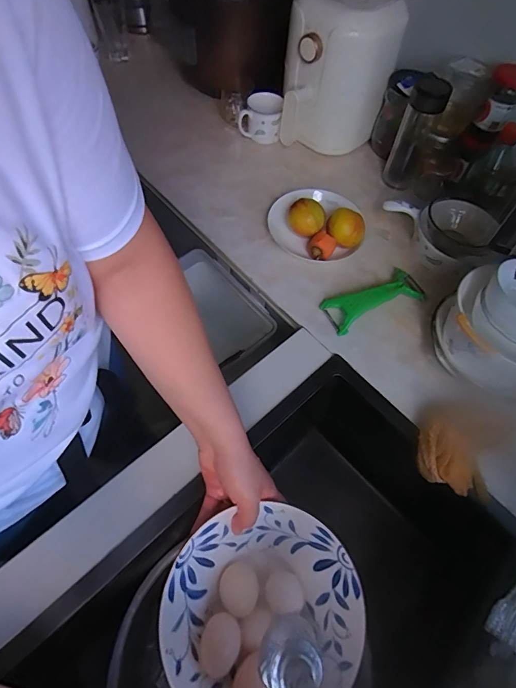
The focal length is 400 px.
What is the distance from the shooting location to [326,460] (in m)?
0.753

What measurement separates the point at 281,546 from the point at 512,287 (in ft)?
1.509

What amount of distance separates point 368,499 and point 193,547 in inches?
15.10

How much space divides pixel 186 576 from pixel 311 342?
1.146ft

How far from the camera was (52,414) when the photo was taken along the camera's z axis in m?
0.354

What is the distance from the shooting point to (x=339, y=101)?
726mm

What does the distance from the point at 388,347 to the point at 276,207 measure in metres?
0.320

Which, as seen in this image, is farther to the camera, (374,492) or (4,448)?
(374,492)

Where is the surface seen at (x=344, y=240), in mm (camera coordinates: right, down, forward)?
(150, -179, 672)

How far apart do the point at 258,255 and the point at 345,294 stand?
0.171 metres

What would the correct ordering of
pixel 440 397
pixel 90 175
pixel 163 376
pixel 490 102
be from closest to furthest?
pixel 90 175 → pixel 163 376 → pixel 440 397 → pixel 490 102

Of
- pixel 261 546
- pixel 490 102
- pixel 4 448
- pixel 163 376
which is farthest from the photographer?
pixel 490 102

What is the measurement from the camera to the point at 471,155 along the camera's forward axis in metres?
0.742

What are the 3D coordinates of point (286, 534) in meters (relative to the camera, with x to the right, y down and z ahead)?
(0.033, 0.216, 0.463)

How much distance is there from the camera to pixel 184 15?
74.7 cm

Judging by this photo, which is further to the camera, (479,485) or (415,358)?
(415,358)

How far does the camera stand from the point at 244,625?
43.5cm

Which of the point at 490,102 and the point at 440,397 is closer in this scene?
the point at 440,397

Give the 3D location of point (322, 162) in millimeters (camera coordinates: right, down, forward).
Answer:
(137, -384, 815)

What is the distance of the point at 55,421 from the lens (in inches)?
14.08

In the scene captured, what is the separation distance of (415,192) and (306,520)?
661 millimetres

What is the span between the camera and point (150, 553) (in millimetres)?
583

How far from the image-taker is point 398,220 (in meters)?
0.739
